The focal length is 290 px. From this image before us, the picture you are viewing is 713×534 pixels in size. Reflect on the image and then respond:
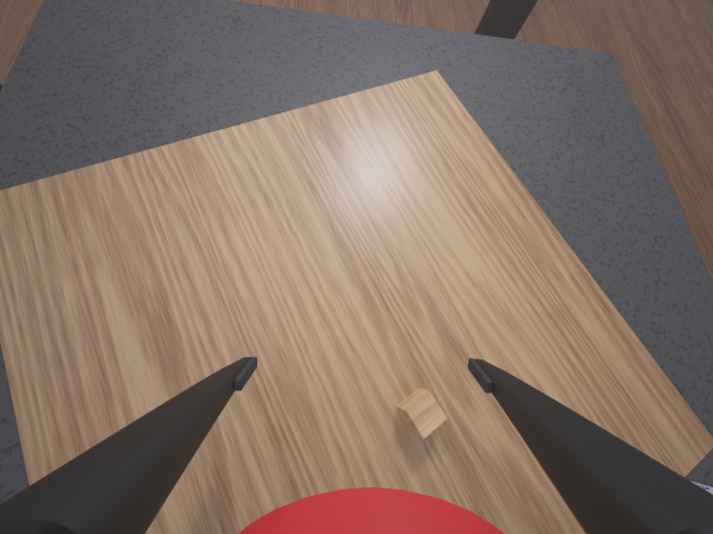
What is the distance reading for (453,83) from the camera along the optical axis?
32.2 cm

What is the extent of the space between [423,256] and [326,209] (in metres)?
0.09

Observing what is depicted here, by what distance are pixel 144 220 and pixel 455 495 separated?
29.3 centimetres

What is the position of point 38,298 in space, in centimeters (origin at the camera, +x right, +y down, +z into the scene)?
(-21.2, 2.1, 19.5)

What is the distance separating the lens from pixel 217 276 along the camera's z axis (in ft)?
0.71

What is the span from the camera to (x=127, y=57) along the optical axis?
272 mm

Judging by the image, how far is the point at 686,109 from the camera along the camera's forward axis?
1.39m

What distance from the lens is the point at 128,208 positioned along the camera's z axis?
22.4 centimetres

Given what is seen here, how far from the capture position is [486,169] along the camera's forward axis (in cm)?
28.6

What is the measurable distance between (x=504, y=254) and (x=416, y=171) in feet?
0.35

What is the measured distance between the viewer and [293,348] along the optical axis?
207 millimetres

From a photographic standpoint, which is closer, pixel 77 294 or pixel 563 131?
pixel 77 294

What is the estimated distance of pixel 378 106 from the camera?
29.3cm

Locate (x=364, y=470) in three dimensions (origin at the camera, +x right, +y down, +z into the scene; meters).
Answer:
(0.005, 0.131, 0.189)

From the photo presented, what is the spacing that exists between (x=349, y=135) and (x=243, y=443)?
261mm

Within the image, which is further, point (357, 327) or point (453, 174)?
point (453, 174)

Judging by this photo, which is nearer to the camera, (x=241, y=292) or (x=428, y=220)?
(x=241, y=292)

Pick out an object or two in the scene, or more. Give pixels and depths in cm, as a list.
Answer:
- block [421,413]: 18.6 cm
